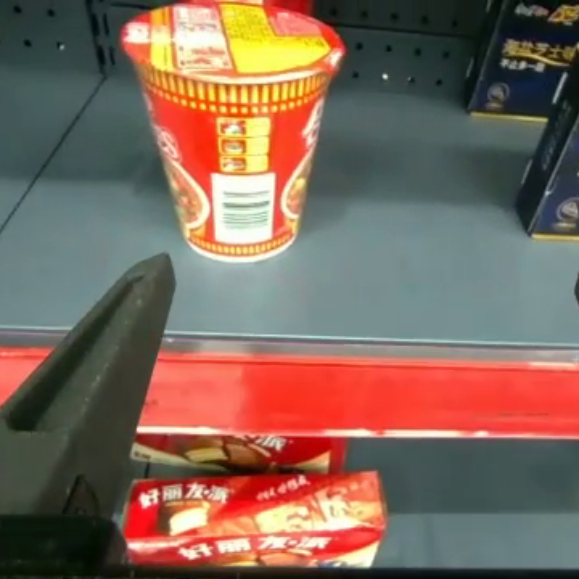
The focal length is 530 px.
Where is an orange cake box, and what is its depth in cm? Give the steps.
Location: (303, 520)
Opposite edges: (126, 519), (385, 519)
Size in pixels = 385 - 126 = 259 px
True size ≈ 23.1 cm
Depth = focal length * true size / size in pixels = 530 * 23.1 / 259 = 47.3 cm
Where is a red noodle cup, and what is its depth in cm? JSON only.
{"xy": [235, 61], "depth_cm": 21.9}
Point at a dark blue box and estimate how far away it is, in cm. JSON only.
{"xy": [525, 57], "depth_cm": 43.9}
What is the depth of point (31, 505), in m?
0.07
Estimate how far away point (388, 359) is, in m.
0.25
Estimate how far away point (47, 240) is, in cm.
28.3
